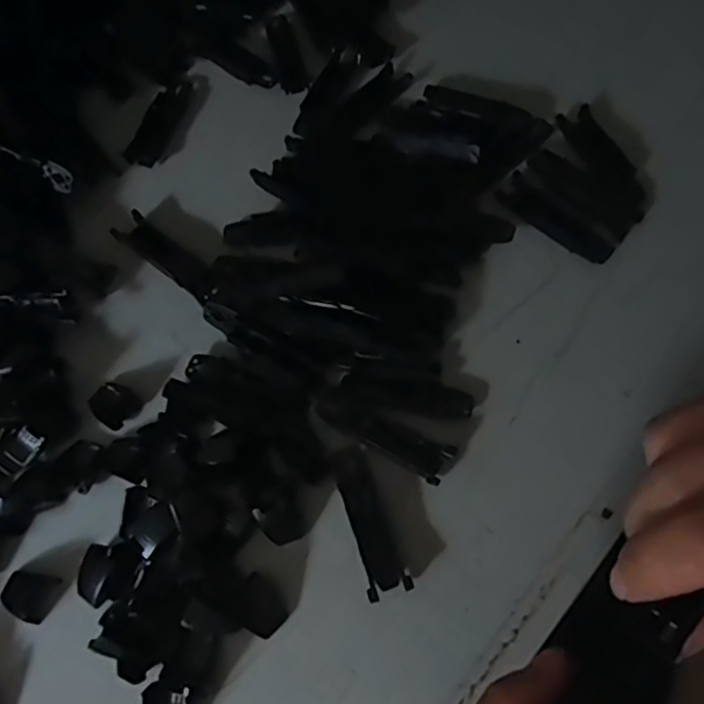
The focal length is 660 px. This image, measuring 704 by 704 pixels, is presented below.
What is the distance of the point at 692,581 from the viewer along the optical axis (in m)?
0.163

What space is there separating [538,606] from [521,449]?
0.065 meters

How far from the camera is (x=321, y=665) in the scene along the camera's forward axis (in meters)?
0.262

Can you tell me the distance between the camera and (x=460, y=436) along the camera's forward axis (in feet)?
0.969

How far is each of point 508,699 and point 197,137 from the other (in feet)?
1.079

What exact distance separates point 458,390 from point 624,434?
0.245ft

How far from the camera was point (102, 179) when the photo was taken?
37.2 centimetres

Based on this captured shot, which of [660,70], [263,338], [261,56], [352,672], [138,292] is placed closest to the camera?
[352,672]

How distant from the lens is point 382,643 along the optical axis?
265 mm

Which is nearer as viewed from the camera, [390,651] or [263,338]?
[390,651]

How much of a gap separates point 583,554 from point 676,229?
16.9 cm

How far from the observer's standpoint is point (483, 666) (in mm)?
259

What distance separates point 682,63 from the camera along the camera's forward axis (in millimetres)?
717

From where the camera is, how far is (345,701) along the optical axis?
257mm

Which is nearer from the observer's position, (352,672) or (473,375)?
(352,672)

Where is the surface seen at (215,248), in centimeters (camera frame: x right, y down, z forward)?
(-7.2, -5.4, 34.6)

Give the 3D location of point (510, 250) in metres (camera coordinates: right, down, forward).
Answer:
(0.079, -0.051, 0.330)

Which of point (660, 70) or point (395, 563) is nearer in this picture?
point (395, 563)

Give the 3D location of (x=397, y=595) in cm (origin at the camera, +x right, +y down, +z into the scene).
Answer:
(1.9, 10.0, 27.2)

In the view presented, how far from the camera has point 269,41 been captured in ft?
1.343

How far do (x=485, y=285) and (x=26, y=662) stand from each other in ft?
0.859

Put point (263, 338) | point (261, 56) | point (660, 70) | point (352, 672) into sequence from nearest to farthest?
point (352, 672), point (263, 338), point (261, 56), point (660, 70)

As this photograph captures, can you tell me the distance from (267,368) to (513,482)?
0.404 ft
